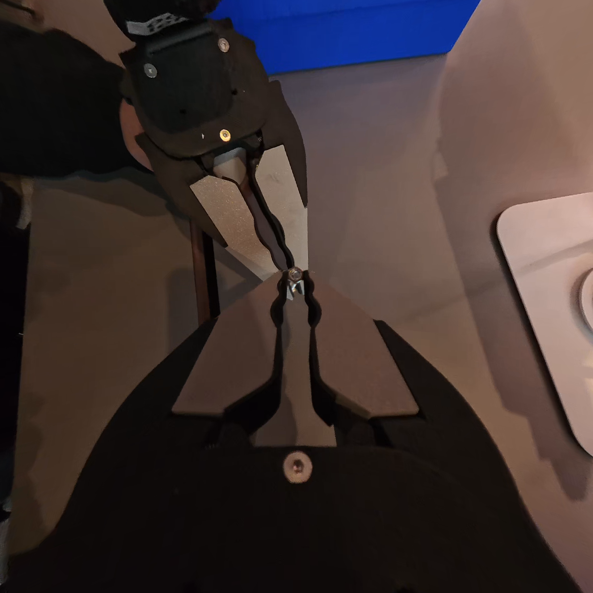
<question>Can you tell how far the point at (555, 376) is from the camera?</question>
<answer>approximately 206 mm</answer>
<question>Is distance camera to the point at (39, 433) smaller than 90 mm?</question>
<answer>no</answer>
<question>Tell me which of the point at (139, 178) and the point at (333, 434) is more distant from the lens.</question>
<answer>the point at (139, 178)</answer>
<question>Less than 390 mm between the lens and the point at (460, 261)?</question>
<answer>yes</answer>
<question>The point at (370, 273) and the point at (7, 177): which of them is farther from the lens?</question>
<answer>the point at (7, 177)</answer>
